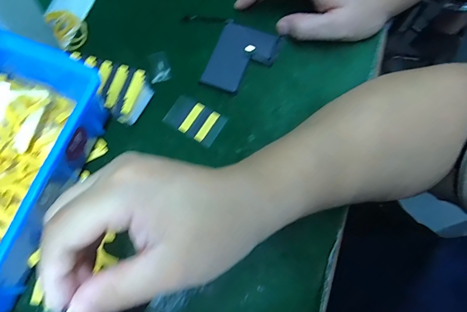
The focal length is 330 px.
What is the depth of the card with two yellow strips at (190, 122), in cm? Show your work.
Endpoints: (171, 107), (218, 134)
Actual span ≈ 5.0 cm
Apparent span = sqrt((218 - 171)^2 + (134 - 107)^2) = 54 px
Distance = focal length * actual span / apparent span = 330 * 5.0 / 54 = 30.6 cm
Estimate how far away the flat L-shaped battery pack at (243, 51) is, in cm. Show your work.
Endpoints: (254, 29), (225, 91)
Actual span ≈ 6.7 cm
Apparent span = sqrt((254 - 225)^2 + (91 - 29)^2) = 68 px
Distance = focal length * actual span / apparent span = 330 * 6.7 / 68 = 32.5 cm
